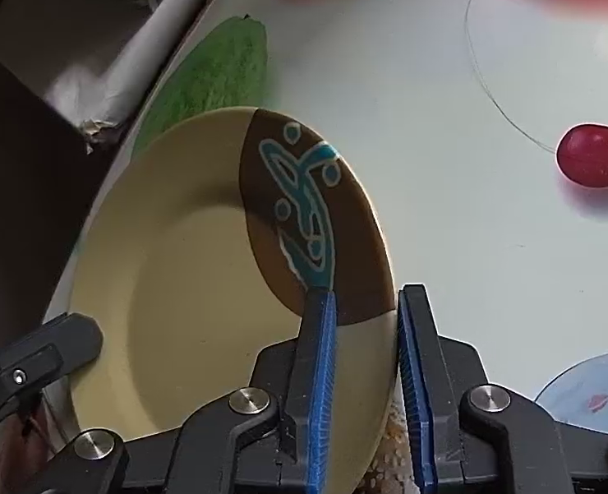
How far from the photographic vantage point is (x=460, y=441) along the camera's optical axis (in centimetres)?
7.5

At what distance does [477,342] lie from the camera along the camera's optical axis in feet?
0.404

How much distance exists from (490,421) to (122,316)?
0.153 metres

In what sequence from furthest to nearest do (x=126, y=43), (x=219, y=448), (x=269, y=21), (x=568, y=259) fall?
1. (x=126, y=43)
2. (x=269, y=21)
3. (x=568, y=259)
4. (x=219, y=448)

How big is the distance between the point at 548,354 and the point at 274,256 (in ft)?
0.272

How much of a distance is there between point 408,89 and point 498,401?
10.5cm

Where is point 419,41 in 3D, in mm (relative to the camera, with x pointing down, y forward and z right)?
(-67, 152, 37)

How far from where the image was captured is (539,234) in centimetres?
11.9

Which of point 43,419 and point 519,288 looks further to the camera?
point 43,419

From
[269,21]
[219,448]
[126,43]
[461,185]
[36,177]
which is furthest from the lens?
[36,177]

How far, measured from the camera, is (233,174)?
16.5 cm

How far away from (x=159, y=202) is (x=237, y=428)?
124mm

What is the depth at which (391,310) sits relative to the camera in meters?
0.115

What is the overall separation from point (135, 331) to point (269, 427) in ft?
0.389

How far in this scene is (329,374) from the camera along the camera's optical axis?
0.099 meters

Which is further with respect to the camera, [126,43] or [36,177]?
[36,177]

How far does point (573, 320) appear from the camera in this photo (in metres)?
0.110

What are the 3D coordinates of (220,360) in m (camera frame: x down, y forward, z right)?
(0.036, 0.157, -0.027)

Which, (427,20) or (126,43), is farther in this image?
(126,43)

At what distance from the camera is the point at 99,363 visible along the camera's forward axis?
188mm

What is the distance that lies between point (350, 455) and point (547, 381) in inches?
2.00

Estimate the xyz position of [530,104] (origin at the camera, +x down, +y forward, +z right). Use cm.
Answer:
(-3.9, 12.7, 6.3)

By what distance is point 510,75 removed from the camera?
132mm
